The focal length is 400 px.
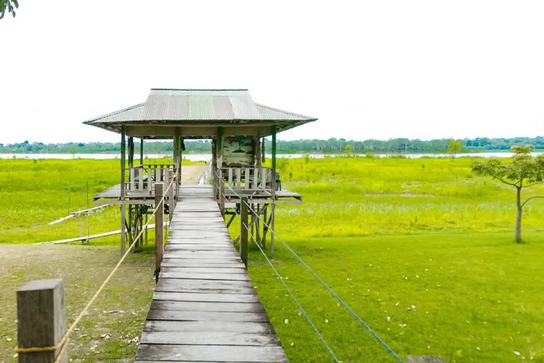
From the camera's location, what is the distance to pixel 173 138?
569 inches

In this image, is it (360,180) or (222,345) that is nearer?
(222,345)

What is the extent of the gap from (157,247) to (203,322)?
9.91ft

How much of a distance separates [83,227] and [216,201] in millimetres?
14280

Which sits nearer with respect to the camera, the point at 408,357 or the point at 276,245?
the point at 408,357

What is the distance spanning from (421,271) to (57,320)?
13454mm

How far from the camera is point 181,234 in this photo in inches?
328

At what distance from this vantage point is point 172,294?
205 inches

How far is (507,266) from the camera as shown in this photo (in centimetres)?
1461

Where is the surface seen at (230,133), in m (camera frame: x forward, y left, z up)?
(15.69, 1.76, 1.89)

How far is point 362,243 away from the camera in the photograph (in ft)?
61.7

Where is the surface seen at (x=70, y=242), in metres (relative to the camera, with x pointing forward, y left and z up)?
(18.92, 10.39, -3.15)

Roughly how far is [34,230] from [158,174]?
12.5 metres

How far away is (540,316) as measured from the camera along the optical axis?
1020 cm

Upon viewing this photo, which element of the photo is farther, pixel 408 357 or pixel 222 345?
pixel 222 345

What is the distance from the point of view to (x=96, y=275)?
12.7 m

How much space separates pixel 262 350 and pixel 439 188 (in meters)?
42.1

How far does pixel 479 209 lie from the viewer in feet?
99.2

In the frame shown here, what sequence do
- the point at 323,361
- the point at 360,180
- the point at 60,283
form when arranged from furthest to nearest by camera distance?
the point at 360,180 → the point at 323,361 → the point at 60,283

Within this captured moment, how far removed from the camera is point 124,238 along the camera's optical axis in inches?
624

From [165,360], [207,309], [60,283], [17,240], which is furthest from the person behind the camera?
[17,240]

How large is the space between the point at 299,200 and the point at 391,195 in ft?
75.7

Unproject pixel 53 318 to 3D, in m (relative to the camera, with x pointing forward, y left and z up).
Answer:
(1.85, 1.10, -0.69)
